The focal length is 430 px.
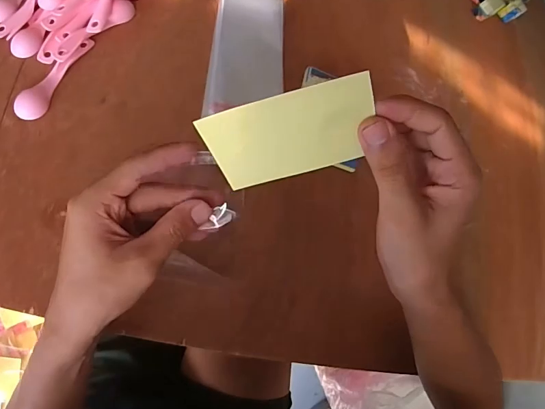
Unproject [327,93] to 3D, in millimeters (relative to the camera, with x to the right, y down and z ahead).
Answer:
(28, -53, 199)

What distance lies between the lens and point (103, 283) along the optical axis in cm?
23.3

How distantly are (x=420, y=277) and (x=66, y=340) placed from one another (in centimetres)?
22.6

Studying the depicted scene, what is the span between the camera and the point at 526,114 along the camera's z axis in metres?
0.599

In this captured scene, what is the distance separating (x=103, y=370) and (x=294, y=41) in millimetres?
486

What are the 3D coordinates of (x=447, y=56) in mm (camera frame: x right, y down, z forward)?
(268, -221, 566)

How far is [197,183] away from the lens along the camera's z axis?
0.870 feet

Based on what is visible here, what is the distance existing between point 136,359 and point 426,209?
45.6cm

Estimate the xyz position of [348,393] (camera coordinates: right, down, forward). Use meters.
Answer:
(0.132, 0.293, 0.621)

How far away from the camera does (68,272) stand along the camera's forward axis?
9.16 inches

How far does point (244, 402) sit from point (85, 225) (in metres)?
0.398

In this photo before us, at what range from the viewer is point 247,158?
0.231 meters

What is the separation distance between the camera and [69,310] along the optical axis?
0.769 feet

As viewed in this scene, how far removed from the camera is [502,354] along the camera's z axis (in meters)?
0.466

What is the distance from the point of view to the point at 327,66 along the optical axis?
0.470 m

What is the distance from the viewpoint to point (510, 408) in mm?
834
